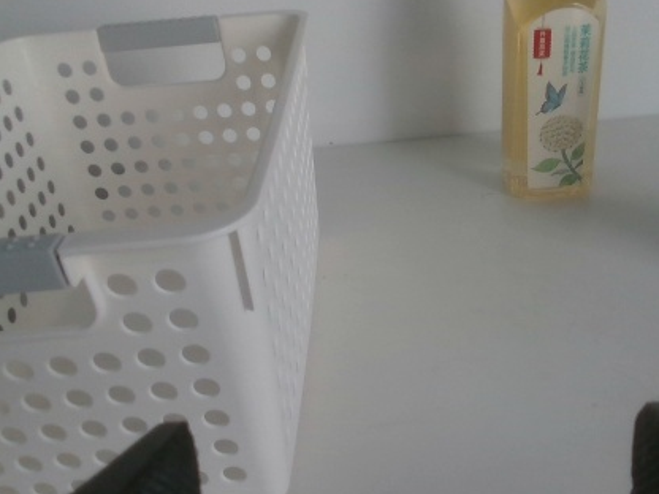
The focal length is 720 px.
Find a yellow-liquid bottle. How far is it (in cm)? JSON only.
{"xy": [555, 24], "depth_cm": 44.2}
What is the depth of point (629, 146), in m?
0.575
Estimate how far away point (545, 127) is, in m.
0.479
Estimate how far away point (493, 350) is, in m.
0.355
